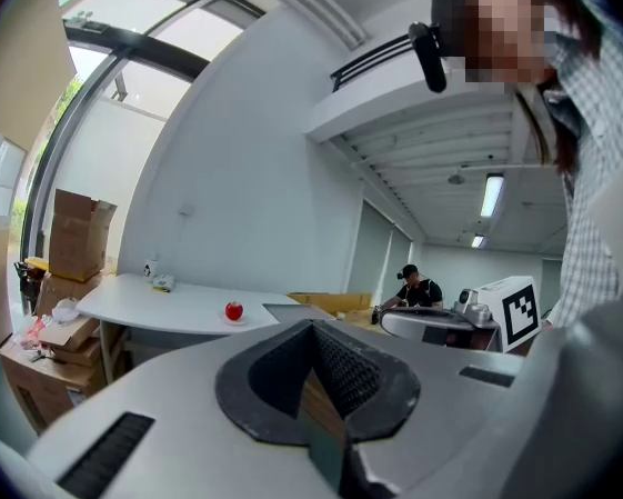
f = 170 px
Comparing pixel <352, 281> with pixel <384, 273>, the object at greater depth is pixel <384, 273>.
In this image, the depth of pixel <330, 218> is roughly 6.4 feet.
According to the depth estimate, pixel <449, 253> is 13.5 feet from the camera.
